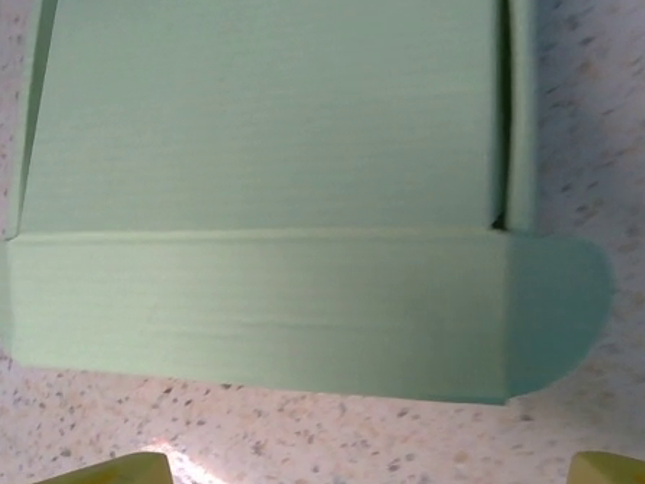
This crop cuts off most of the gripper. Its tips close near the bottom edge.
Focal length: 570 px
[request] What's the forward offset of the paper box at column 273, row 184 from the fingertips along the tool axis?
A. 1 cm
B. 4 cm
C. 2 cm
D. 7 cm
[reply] D. 7 cm
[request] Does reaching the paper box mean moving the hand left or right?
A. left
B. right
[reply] A. left
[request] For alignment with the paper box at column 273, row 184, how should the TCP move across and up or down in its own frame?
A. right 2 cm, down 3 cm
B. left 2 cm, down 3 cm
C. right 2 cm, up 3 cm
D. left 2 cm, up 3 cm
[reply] D. left 2 cm, up 3 cm
